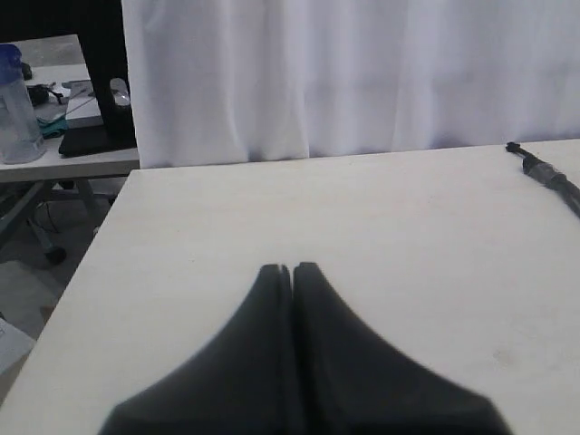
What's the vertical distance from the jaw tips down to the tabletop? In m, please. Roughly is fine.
0.21 metres
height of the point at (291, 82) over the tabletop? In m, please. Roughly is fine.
0.13 metres
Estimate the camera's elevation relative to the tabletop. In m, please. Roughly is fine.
0.30 metres
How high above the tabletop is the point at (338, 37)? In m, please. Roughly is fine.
0.18 metres
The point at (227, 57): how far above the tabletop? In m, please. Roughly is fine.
0.17 metres
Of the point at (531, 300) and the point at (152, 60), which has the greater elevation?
the point at (152, 60)
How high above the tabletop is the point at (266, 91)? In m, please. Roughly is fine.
0.11 metres
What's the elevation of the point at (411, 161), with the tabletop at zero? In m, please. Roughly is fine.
0.00 metres
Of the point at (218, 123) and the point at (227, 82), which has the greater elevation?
the point at (227, 82)
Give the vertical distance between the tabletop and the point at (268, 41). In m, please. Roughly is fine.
0.18 metres
